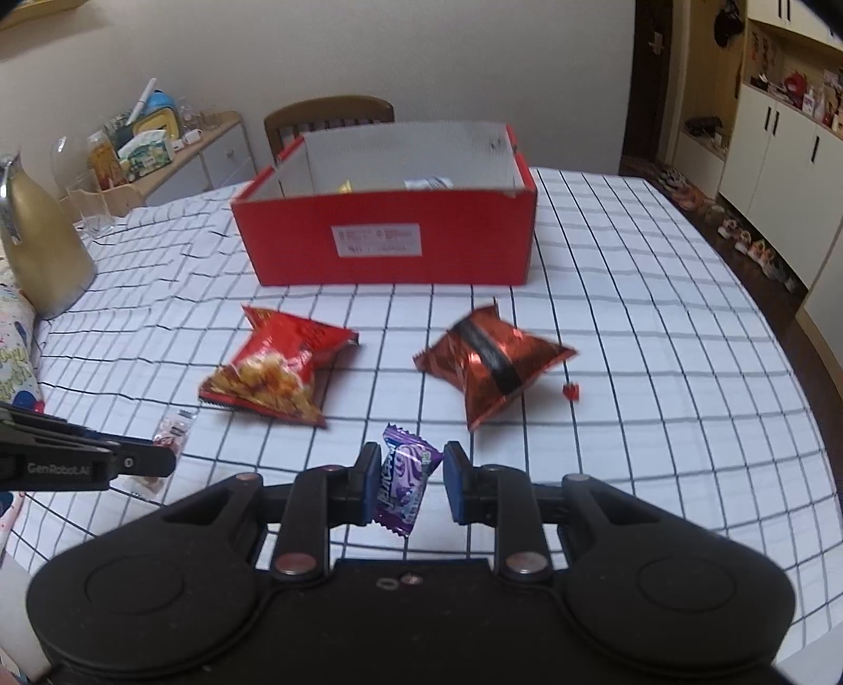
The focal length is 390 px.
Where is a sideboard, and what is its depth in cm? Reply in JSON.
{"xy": [180, 160], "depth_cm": 78.0}
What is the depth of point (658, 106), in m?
2.06
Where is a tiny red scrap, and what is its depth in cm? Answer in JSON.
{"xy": [570, 391], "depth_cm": 27.9}
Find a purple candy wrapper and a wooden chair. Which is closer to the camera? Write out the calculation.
Purple candy wrapper: pixel (403, 477), depth ≈ 13.2 cm
Wooden chair: pixel (330, 118), depth ≈ 102.8 cm
Comparison: 13.2 < 102.8
Closer: purple candy wrapper
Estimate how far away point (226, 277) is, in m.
0.42
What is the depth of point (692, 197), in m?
1.94
